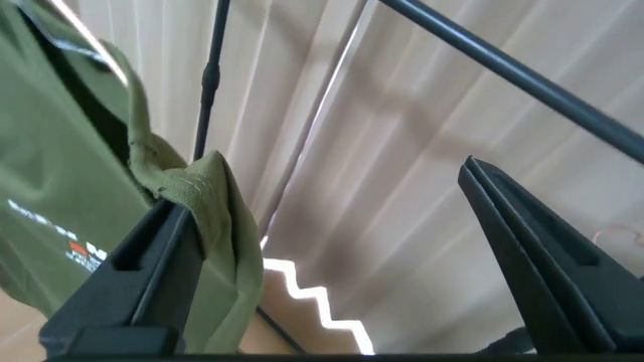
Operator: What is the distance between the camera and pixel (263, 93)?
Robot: 34.4 inches.
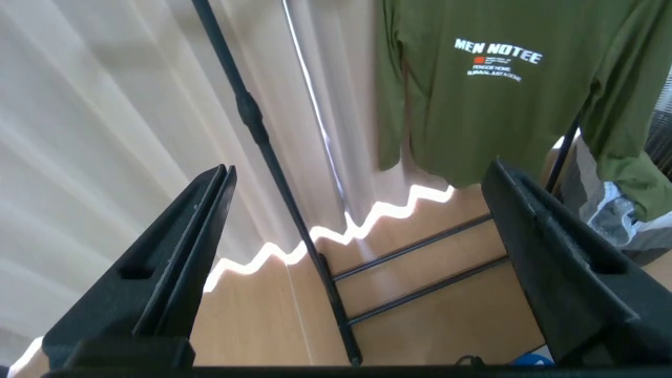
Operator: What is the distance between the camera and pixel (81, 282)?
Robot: 45.6 inches.
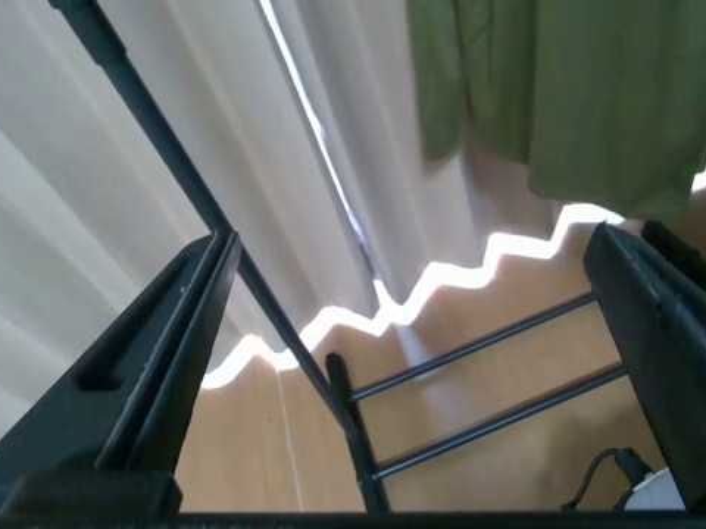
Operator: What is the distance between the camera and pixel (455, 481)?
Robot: 32.3 inches.
